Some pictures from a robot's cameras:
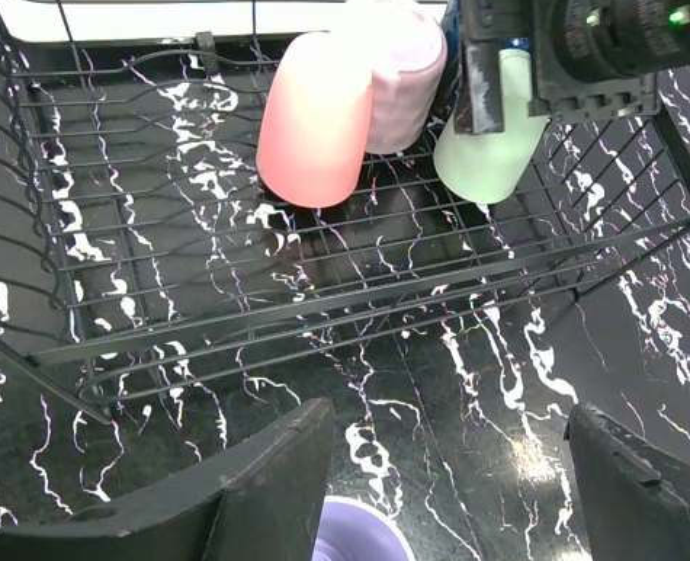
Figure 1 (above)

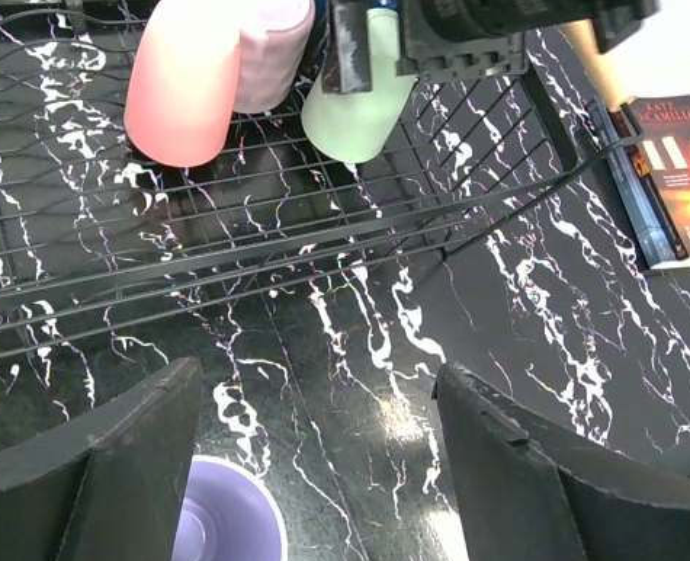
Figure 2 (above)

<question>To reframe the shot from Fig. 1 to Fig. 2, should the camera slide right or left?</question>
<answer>right</answer>
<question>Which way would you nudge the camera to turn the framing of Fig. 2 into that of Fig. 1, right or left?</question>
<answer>left</answer>
